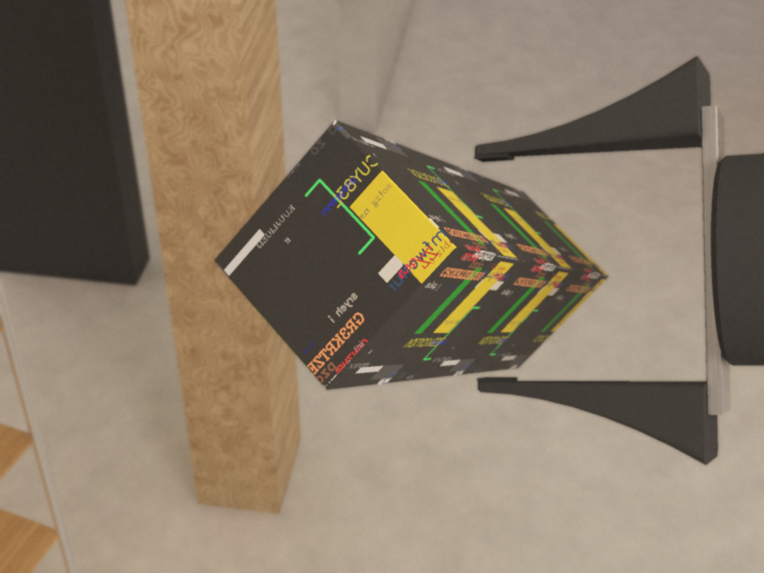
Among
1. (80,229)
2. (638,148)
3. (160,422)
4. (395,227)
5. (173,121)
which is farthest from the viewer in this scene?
(80,229)

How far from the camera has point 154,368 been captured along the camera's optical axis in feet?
6.573

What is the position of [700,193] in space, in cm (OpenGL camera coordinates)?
(65.1, 19.0, -240.9)

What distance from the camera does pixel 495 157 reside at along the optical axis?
1.572 ft

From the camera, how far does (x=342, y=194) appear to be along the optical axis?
0.387 metres

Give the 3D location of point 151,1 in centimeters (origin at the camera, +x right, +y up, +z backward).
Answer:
(-24.4, 30.2, -124.4)

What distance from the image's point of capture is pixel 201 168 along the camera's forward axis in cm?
137.3

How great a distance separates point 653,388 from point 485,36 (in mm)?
2576

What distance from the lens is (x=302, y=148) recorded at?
99.66 inches

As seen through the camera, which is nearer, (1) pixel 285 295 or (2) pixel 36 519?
(1) pixel 285 295

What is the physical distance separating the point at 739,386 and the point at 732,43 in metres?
1.234

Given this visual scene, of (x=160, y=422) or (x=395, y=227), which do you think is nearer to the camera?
(x=395, y=227)

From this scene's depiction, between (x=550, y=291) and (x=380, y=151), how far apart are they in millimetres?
139

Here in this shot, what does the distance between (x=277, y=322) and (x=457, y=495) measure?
1.436 meters

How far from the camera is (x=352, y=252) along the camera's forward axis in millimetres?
385

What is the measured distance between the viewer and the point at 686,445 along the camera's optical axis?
433mm

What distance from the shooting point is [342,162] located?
1.272 ft
